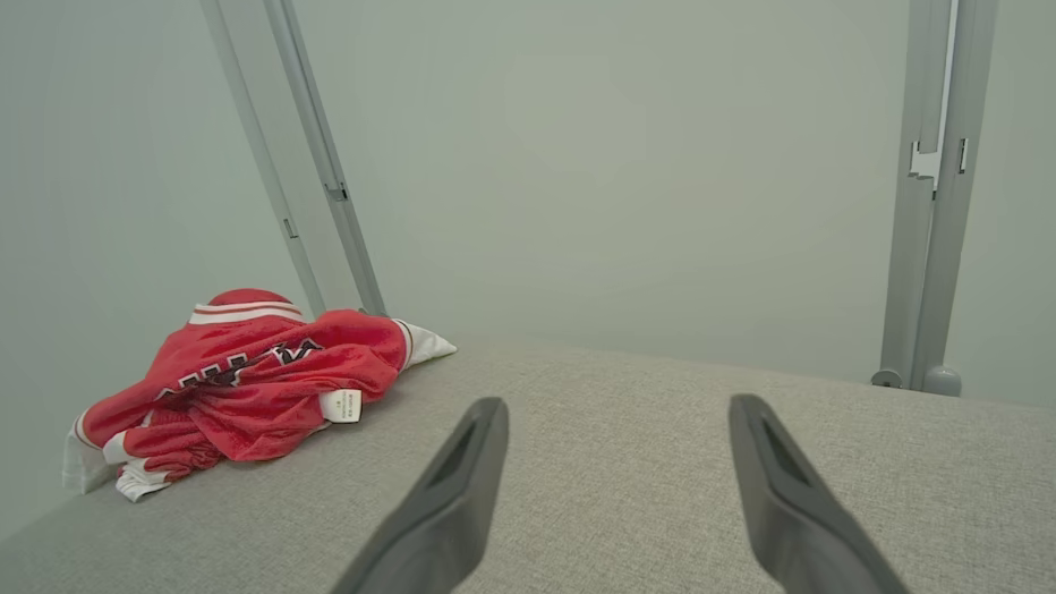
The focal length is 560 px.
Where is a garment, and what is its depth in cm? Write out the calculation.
Pixel: (247, 385)
Edge pixels: (64, 464), (375, 316)
Span in pixels = √((375 − 64)² + (464 − 316)²) = 344 px
Physical span ≈ 27.7 cm
Distance = focal length × physical span / span in pixels = 560 × 27.7 / 344 = 45.1 cm
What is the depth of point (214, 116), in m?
0.872
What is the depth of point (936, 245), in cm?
61.3
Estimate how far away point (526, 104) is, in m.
0.799
